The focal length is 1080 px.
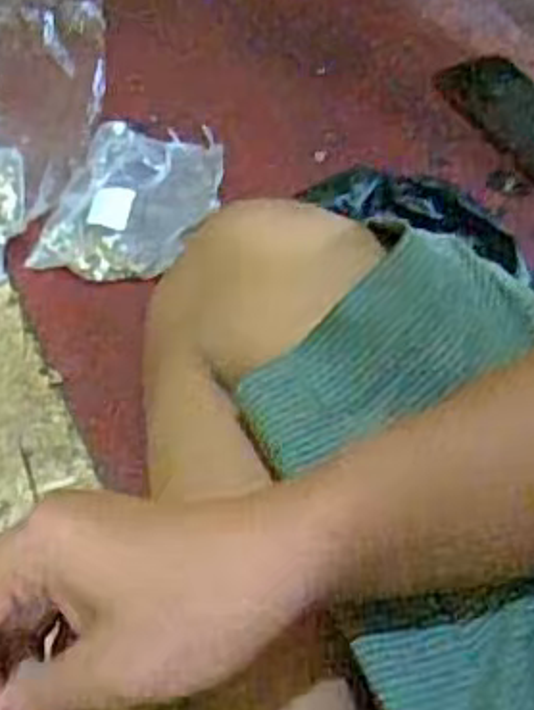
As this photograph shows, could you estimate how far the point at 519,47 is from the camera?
1040mm

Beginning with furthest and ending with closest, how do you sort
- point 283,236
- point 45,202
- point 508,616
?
point 45,202 > point 283,236 > point 508,616

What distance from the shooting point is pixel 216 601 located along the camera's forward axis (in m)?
0.373

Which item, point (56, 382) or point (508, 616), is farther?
point (56, 382)

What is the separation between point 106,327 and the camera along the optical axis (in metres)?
0.725

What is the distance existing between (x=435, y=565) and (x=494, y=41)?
750mm

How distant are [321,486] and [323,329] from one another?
9.9 cm

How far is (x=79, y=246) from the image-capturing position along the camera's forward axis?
29.24 inches

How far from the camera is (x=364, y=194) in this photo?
735 mm

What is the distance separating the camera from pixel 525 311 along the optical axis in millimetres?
498

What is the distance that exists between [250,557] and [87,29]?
535mm

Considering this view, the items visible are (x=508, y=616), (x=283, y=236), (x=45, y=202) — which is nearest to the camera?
(x=508, y=616)

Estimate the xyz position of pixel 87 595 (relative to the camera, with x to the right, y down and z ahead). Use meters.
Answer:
(-0.060, 0.079, 0.365)

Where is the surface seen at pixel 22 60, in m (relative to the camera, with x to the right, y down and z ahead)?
(-0.189, -0.227, 0.797)

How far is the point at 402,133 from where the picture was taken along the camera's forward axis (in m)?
1.030

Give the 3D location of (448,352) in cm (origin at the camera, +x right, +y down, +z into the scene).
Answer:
(7.9, -0.3, 49.2)

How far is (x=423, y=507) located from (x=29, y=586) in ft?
0.462

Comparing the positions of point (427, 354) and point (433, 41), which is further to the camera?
point (433, 41)

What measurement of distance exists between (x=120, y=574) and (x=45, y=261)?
402 mm

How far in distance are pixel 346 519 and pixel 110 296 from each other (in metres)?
0.381

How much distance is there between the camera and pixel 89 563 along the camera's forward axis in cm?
36.8

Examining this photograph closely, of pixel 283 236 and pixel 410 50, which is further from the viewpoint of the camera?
pixel 410 50

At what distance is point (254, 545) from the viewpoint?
1.262ft
